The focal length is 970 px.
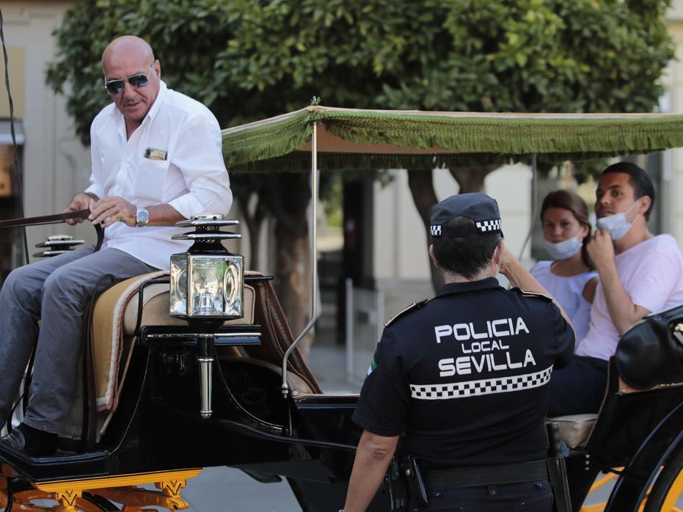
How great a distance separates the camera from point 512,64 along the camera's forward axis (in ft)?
23.5

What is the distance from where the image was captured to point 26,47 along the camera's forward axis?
38.4 ft

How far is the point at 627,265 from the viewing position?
4243mm

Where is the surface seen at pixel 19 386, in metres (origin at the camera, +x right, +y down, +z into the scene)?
(-1.16, 0.47, 3.48)

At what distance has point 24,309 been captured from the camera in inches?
136

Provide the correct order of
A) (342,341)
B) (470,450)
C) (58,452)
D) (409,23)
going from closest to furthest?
(470,450) < (58,452) < (409,23) < (342,341)

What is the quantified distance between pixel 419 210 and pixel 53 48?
615 centimetres

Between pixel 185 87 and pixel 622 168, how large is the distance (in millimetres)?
4627

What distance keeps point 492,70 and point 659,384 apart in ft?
13.5

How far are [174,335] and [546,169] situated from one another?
485 centimetres

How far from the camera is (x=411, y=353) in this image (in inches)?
103

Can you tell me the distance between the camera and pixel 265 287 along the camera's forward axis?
11.4 ft

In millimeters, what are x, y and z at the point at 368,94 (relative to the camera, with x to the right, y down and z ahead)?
(221, -1313, 7912)

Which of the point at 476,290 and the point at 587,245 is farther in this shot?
the point at 587,245

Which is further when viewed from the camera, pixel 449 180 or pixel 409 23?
pixel 449 180

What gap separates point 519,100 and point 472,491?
17.1 ft

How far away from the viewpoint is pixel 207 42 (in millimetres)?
8184

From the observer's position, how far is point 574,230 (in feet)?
15.3

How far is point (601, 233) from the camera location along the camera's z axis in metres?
4.11

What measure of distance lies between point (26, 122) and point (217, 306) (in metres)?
9.44

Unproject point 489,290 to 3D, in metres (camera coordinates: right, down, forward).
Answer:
(0.42, 0.10, 2.74)

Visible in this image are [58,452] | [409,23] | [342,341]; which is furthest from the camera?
[342,341]

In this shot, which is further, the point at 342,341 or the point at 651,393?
the point at 342,341
